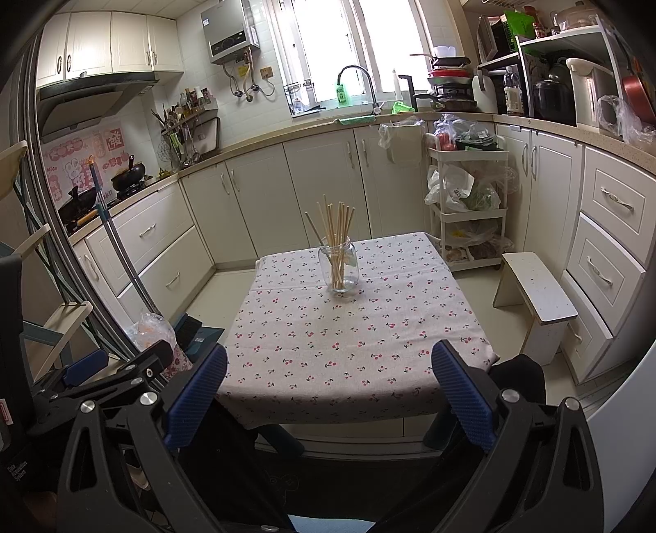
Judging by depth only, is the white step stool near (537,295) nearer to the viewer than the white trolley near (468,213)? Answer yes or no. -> yes
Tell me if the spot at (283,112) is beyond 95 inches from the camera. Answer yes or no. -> no
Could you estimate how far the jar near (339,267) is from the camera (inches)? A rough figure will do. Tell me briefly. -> Maybe 22 inches.
